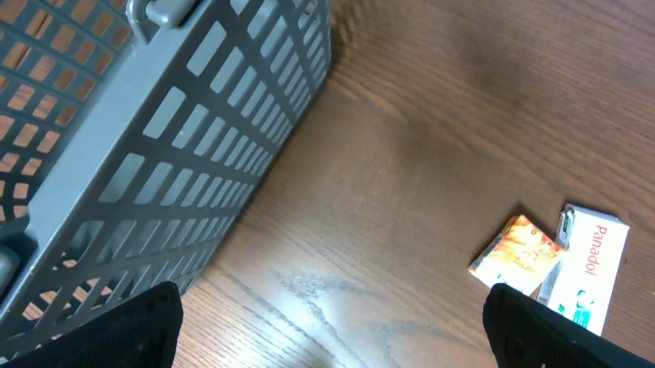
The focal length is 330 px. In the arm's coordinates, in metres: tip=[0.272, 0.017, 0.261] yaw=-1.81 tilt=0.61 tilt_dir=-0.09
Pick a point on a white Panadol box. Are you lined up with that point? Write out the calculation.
White Panadol box: pixel (592, 233)
Spot straight below the gripper: (354, 252)
Error right in the image ≈ 0.231 m
Error up in the image ≈ 0.021 m
Image right, in the arm's axes = (cos(yaw), sin(yaw)) = (cos(-1.81), sin(-1.81)) = (-0.237, -0.972)
Image up, in the arm's axes = (-sin(yaw), cos(yaw)) = (0.972, -0.237)
Move = error right · image right + error up · image up = 0.231 · (-0.237, -0.972) + 0.021 · (0.972, -0.237) = (-0.034, -0.230) m
Target = tip + move = (0.272, 0.017) + (-0.034, -0.230) = (0.238, -0.213) m
Distance to move = √((-0.034)² + (-0.230)²) = 0.232 m
Lined up (within 0.02 m)? 0.232 ≥ 0.02, so no
